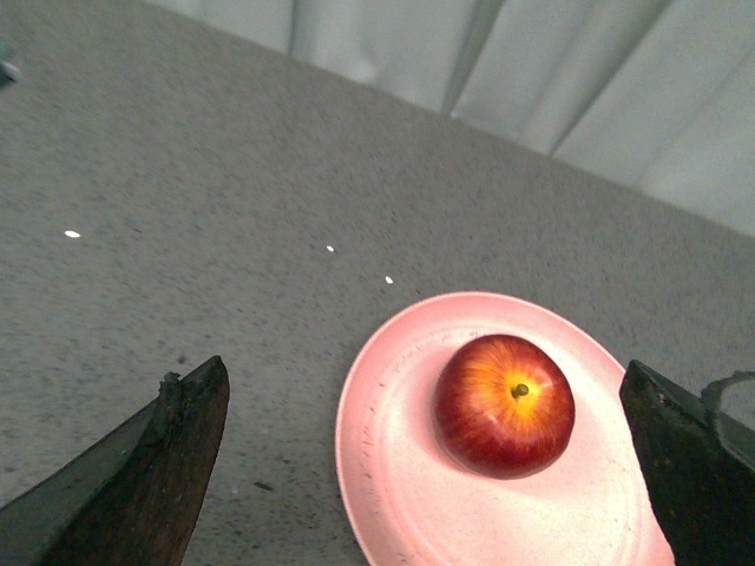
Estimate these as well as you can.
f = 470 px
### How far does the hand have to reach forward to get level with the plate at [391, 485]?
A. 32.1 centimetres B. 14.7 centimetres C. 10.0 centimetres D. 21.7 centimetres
C.

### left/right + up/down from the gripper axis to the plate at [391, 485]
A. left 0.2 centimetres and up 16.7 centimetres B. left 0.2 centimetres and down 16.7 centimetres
B.

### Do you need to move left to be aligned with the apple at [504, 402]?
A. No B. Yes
A.

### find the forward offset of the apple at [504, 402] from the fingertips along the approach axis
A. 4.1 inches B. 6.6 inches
A.

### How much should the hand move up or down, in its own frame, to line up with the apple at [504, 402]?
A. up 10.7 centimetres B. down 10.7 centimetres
B.

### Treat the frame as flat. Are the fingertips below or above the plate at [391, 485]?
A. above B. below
A.

